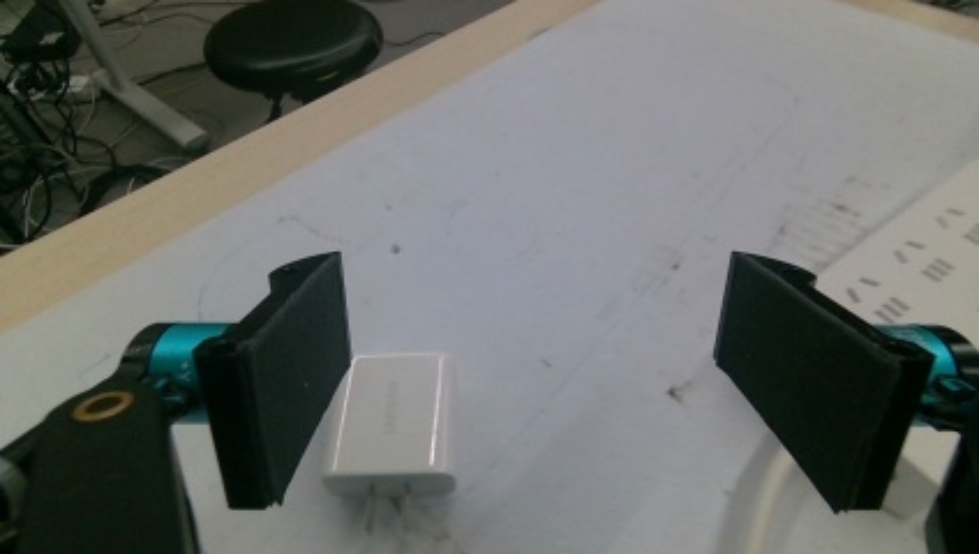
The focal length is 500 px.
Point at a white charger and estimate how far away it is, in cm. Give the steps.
Location: (389, 460)
Endpoints: (389, 356), (389, 497)
Span in pixels = 497 - 356 = 141 px
Physical span ≈ 5.1 cm
Depth = focal length · physical span / span in pixels = 500 · 5.1 / 141 = 18.1 cm
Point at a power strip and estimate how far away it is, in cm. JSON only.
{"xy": [901, 280], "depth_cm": 23.0}
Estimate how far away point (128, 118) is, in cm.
142.7
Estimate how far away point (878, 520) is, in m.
0.192
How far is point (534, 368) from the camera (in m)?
0.228
